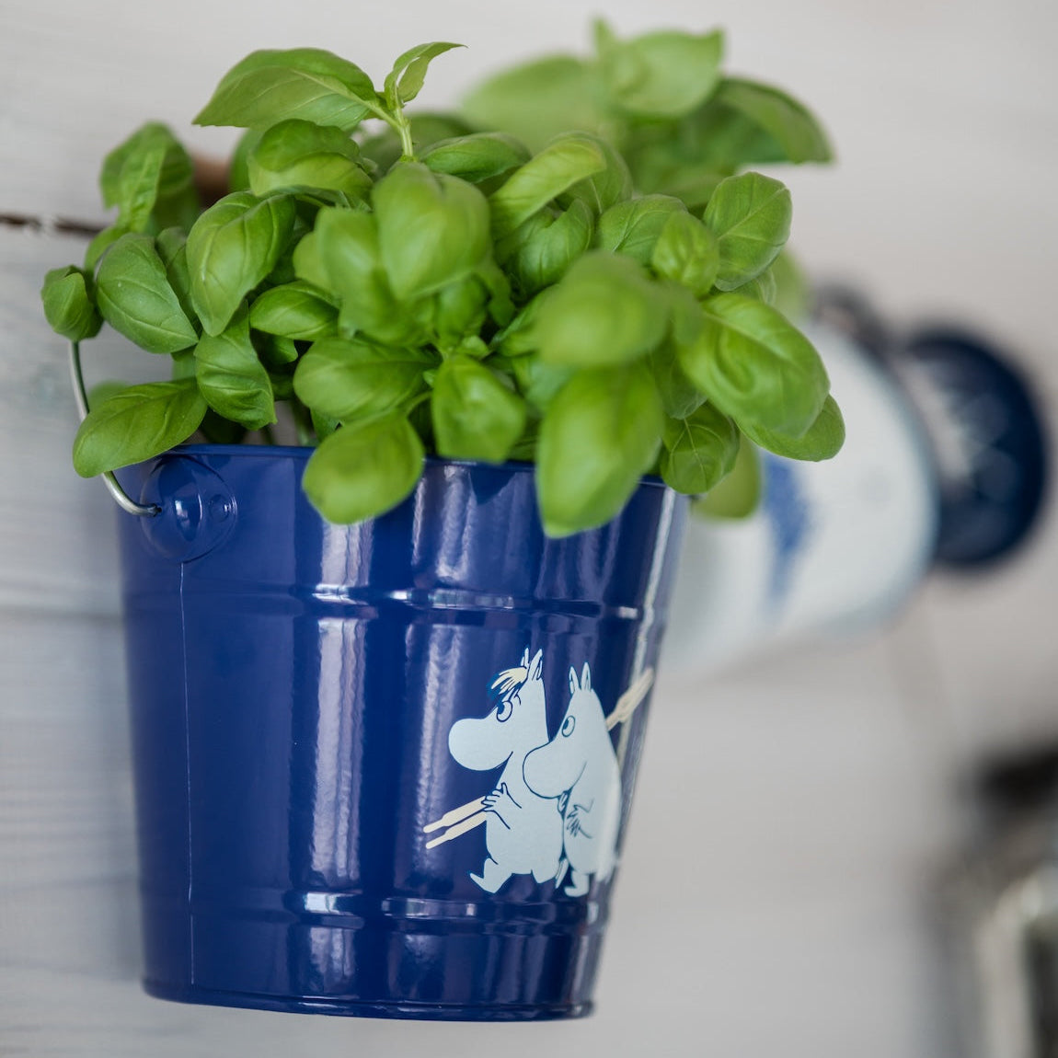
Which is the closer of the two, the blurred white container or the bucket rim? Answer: the bucket rim
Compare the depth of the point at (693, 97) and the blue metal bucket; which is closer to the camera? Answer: the blue metal bucket
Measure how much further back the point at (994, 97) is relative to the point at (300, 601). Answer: 348 mm
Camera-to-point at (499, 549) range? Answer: 401 mm
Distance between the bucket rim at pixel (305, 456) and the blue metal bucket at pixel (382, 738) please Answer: 64 mm
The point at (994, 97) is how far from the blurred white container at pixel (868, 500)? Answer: 241 mm
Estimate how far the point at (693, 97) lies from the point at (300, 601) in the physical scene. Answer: 188 mm
